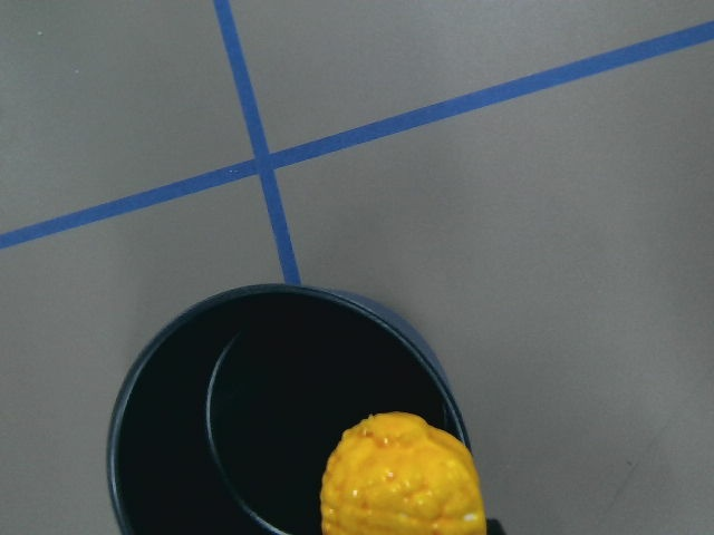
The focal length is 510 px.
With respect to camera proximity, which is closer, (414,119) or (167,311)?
(414,119)

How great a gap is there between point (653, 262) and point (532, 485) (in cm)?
14.7

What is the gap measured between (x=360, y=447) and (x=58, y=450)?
0.299m

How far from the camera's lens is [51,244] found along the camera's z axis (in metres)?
0.356

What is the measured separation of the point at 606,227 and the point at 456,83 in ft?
0.399

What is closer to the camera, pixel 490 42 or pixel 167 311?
pixel 490 42

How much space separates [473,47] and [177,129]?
194 millimetres

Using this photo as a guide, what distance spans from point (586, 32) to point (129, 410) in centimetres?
32.2

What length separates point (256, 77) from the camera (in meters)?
0.329

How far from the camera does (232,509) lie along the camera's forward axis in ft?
1.051

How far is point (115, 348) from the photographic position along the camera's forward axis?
0.348 metres

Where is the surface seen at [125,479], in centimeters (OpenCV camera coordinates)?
(-11.7, 10.8, 25.9)

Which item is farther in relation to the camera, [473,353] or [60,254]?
[60,254]

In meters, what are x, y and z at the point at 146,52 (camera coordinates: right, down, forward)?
(-0.140, -0.142, 0.342)

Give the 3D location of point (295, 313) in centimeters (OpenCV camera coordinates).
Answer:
(-3.8, 3.0, 31.8)

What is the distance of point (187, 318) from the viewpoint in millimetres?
242

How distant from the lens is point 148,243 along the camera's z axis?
343 mm

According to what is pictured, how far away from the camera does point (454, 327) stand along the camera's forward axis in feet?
1.016

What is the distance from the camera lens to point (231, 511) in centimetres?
31.9

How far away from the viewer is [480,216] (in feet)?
1.005

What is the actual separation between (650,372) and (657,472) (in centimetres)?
5.7
